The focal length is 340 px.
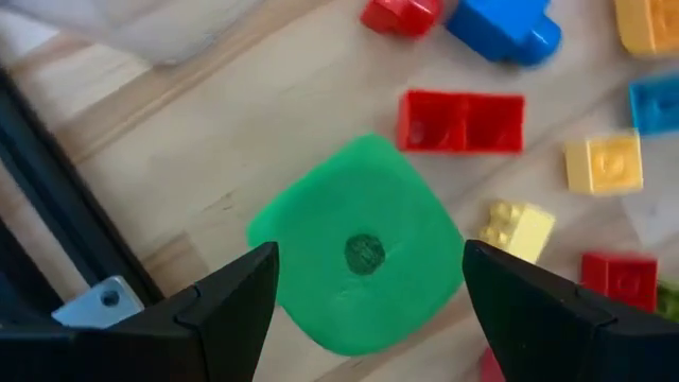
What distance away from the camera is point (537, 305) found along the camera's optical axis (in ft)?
0.24

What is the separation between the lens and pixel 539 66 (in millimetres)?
213

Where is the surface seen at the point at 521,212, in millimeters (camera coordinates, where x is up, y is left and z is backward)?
(-10, -100, -190)

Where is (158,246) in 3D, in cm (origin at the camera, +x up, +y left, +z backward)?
(-3.3, 11.5, -21.4)

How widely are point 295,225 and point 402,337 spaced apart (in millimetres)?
64

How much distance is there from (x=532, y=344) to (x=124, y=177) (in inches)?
8.91

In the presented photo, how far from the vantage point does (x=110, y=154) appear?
209mm

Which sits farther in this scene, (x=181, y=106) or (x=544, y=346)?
(x=181, y=106)

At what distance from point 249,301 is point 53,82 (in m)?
0.22

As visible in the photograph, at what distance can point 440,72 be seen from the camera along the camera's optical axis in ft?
0.69

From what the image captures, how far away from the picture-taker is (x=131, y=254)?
0.685ft

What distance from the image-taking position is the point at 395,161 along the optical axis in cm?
14.0

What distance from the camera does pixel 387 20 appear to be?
0.19 metres

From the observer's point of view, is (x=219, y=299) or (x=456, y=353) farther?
(x=456, y=353)

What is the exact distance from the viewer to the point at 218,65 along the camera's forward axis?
0.679 feet

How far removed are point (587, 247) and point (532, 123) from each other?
9.0 centimetres

